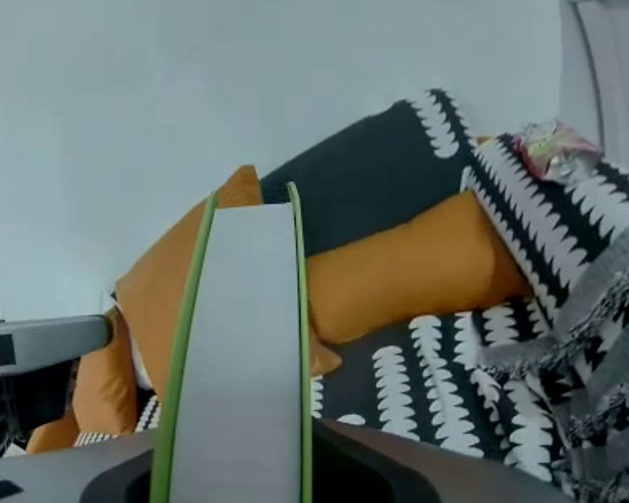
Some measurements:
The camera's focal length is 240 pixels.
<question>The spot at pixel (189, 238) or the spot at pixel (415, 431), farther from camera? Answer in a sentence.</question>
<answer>The farther one is the spot at pixel (189, 238).</answer>
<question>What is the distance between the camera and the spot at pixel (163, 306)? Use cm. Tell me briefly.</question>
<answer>Estimated at 41.1 centimetres.</answer>
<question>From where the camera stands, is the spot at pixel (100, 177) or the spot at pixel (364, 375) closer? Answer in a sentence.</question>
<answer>The spot at pixel (364, 375) is the nearer one.</answer>
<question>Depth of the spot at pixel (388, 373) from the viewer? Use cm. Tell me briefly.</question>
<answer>About 32.2 centimetres from the camera.</answer>
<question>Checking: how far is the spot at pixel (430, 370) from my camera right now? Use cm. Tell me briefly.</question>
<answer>Estimated at 29.6 centimetres.</answer>
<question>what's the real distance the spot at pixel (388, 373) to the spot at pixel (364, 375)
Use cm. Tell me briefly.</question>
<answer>~3.6 centimetres</answer>
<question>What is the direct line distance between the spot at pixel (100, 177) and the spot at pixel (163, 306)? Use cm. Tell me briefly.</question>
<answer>Just about 44.8 centimetres.</answer>
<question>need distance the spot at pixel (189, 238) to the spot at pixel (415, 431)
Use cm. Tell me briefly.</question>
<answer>Estimated: 44.4 centimetres.</answer>
